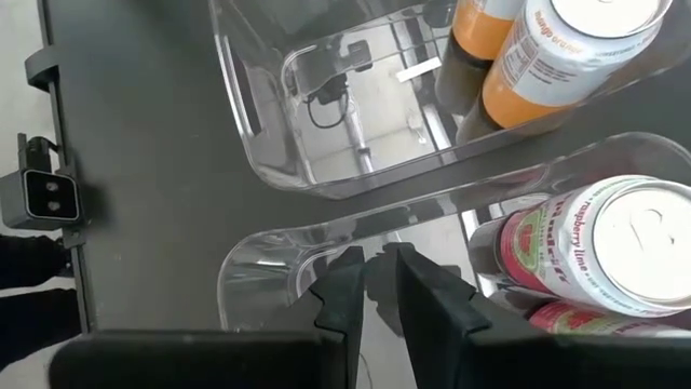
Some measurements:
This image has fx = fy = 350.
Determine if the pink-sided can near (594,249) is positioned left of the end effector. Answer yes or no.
No

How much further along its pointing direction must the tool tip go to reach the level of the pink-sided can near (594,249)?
Around 0.039 m to go.

